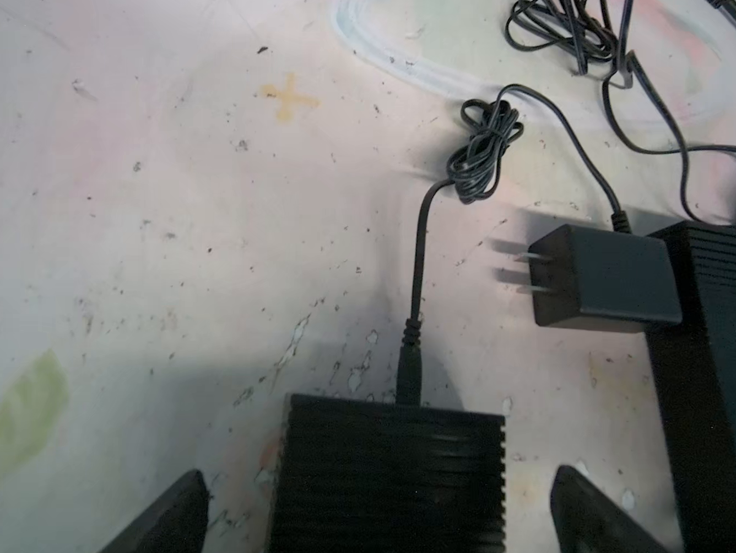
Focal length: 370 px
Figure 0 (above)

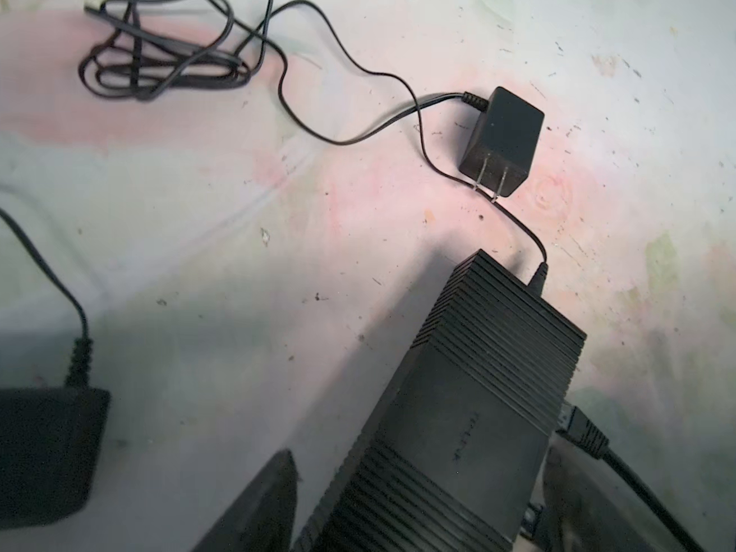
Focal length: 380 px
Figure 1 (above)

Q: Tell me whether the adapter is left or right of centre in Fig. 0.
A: Right.
